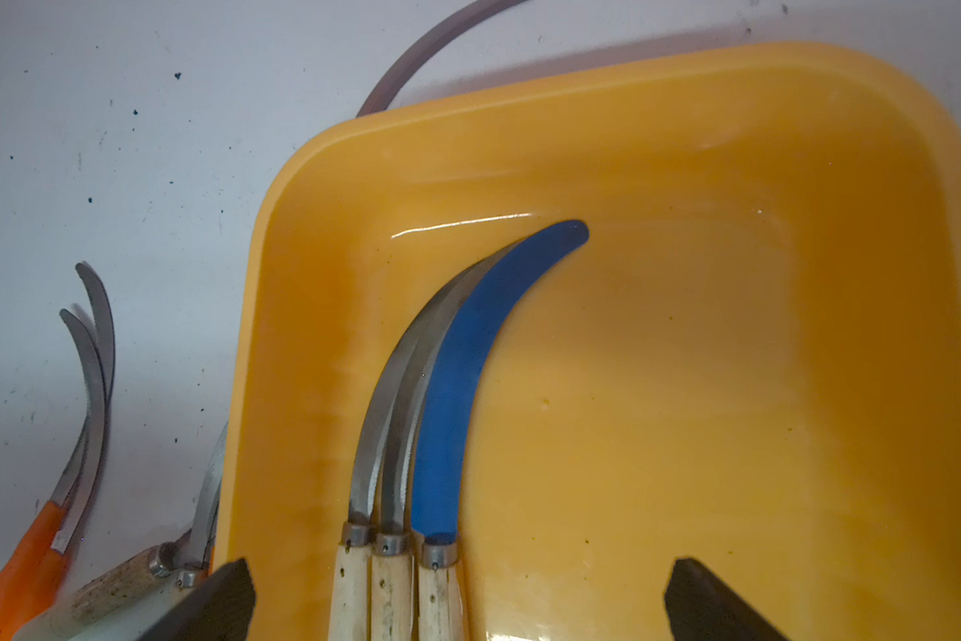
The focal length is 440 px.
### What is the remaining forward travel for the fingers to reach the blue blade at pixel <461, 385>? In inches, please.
Roughly 4.6 inches

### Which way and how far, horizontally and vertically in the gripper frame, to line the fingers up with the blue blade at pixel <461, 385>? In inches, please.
Left 0.1 inches, down 1.0 inches

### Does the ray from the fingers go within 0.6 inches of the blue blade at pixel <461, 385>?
No

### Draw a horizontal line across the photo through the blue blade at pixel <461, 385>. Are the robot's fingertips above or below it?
Below

